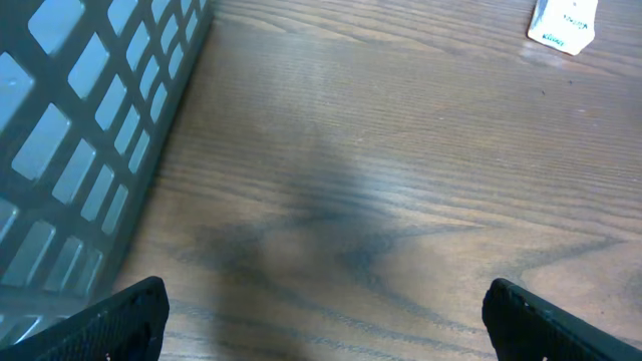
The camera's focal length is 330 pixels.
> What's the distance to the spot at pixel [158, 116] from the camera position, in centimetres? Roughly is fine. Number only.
22
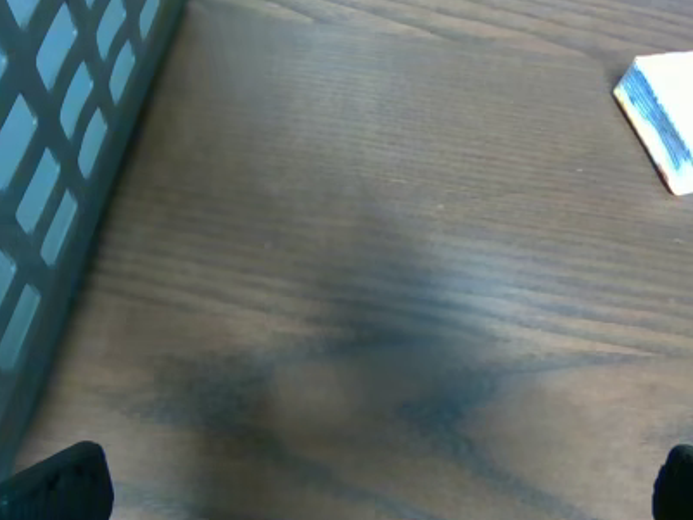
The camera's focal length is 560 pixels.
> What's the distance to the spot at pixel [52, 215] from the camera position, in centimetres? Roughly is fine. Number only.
20
